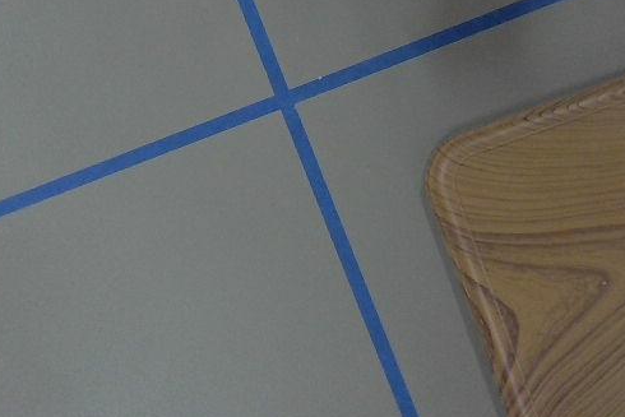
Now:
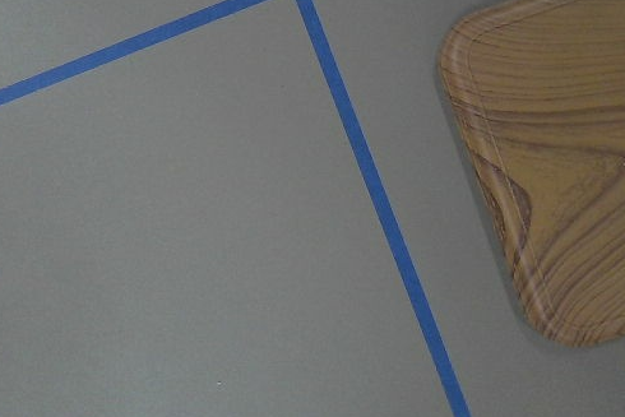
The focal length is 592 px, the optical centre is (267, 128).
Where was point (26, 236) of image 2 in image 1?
[6, 363]
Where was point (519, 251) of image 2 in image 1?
[508, 370]
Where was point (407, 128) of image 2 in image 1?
[396, 246]
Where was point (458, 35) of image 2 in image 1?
[445, 157]
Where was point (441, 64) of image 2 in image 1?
[429, 185]
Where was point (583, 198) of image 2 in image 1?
[566, 317]
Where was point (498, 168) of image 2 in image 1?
[485, 289]
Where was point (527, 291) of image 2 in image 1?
[515, 407]
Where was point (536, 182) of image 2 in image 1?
[522, 303]
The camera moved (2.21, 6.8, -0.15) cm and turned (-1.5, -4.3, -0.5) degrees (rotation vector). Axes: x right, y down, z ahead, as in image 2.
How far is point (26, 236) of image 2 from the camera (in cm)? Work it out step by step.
In image 1: (6, 363)
Lens distortion: small
Corrected for the turn = (6, 363) rotated by (1.5, 4.3, 0.5) degrees = (58, 337)
Shift in y = 337 - 236 = 101 px
Pixels from centre = 337 - 128 = 209 px
Depth = (focal length * move down - pixels from centre * move ahead) / shift = (592 * 6.8 - 209 * (-0.15)) / 101 = (4025.6 - (-31.35)) / 101 = 4056.95 / 101 = 40.2 cm
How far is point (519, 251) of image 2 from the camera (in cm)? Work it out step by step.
In image 1: (508, 370)
Lens distortion: small
Corrected for the turn = (508, 370) rotated by (1.5, 4.3, 0.5) degrees = (556, 362)
Shift in y = 362 - 251 = 111 px
Pixels from centre = 362 - 128 = 234 px
Depth = (focal length * move down - pixels from centre * move ahead) / shift = (592 * 6.8 - 234 * (-0.15)) / 111 = (4025.6 - (-35.1)) / 111 = 4060.7 / 111 = 36.6 cm
